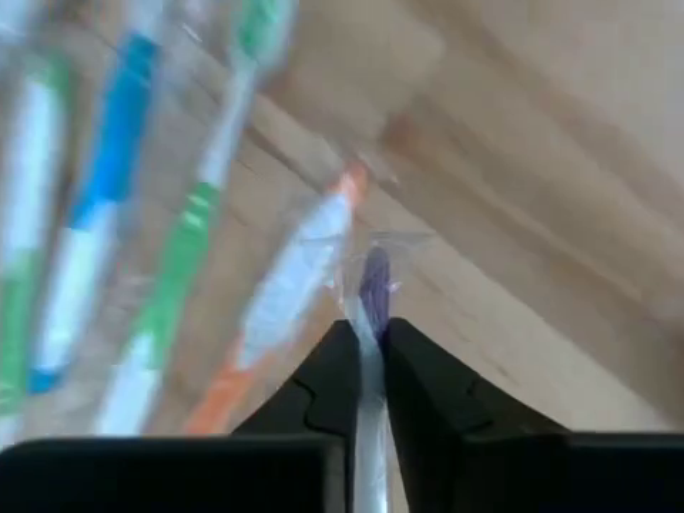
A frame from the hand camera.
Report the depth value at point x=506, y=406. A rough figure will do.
Roughly 0.07 m.
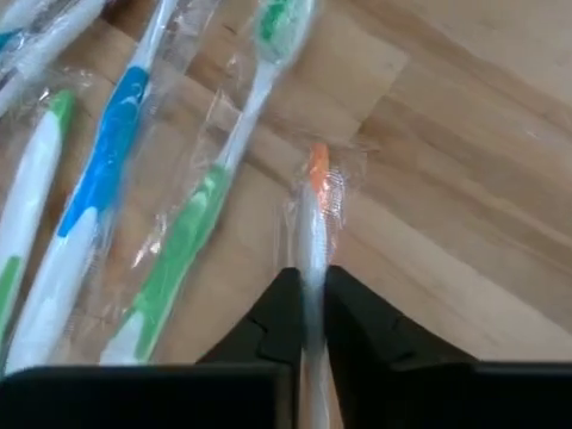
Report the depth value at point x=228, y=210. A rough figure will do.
Roughly 0.12 m.
